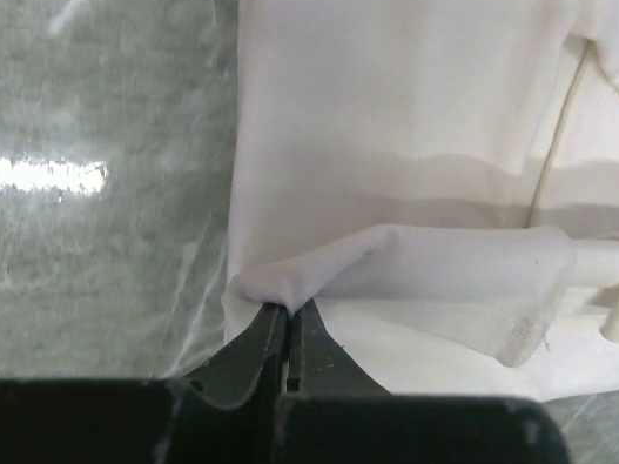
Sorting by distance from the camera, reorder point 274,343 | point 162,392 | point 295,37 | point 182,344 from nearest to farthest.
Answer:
point 162,392 < point 274,343 < point 295,37 < point 182,344

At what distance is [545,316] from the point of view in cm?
17.6

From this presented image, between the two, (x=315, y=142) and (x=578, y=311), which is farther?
(x=578, y=311)

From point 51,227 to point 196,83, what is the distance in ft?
0.246

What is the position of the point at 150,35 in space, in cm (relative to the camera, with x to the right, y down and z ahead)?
(-5.2, -6.4, 15.1)

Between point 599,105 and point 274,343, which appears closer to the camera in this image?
point 274,343

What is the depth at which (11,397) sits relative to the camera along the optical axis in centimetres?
3.3

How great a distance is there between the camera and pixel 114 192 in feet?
0.555

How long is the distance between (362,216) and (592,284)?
0.315 feet

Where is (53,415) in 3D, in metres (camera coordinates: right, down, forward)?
(-0.018, 0.013, 0.032)

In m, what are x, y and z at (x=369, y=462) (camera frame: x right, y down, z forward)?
(0.004, 0.015, 0.030)

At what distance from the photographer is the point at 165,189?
0.173 meters

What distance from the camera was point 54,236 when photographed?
0.170m

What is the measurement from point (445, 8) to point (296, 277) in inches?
4.34

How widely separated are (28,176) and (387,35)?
135mm

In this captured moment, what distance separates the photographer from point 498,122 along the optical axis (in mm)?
189

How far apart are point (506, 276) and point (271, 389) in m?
0.118

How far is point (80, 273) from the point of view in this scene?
0.179 m

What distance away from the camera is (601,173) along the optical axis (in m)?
0.218

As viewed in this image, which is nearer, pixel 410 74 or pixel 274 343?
pixel 274 343

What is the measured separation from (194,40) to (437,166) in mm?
105

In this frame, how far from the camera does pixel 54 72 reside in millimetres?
149

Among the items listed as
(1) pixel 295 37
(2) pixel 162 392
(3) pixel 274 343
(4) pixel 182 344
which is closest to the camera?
(2) pixel 162 392
